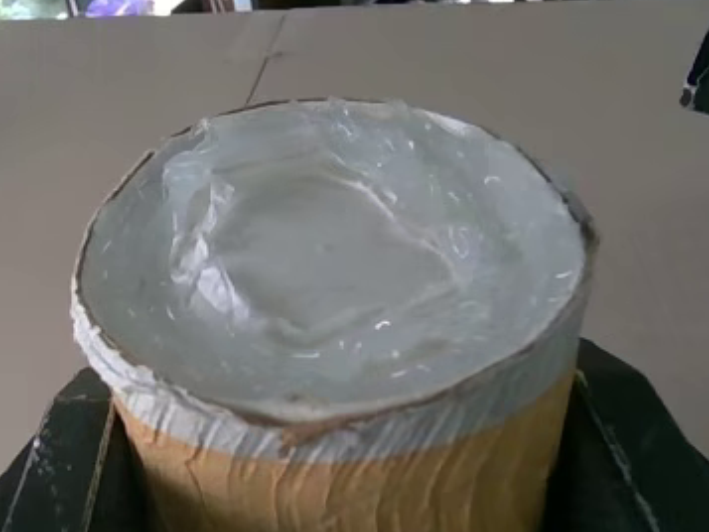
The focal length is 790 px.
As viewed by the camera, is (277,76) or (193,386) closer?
(193,386)

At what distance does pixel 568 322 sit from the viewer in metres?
0.07

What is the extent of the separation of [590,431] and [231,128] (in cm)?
5.2

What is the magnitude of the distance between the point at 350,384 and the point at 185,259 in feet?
0.08

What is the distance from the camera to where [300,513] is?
0.06 m

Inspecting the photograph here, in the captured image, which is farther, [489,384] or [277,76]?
[277,76]

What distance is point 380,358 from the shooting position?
0.209 ft

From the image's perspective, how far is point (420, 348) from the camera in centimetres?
6.5

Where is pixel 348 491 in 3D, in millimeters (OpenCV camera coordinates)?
(-1, 18, 61)

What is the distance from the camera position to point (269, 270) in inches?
3.01

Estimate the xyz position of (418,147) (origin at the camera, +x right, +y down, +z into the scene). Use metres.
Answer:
(0.007, -0.013, 0.088)

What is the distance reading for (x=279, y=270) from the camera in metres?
0.08

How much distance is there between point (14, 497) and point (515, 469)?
43 mm

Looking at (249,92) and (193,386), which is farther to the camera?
(249,92)

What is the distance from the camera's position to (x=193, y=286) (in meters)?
0.07

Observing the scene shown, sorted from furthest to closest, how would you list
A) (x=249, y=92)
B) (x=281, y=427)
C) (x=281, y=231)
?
(x=249, y=92) → (x=281, y=231) → (x=281, y=427)

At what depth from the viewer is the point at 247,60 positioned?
0.60 meters

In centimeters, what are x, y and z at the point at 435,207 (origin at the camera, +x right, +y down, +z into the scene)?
(0.8, -0.6, 8.2)

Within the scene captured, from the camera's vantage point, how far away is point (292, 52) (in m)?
0.60

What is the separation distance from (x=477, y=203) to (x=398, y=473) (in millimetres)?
31

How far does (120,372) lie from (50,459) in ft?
0.04

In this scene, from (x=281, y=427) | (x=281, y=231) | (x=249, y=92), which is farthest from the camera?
(x=249, y=92)

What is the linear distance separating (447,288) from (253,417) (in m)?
0.02
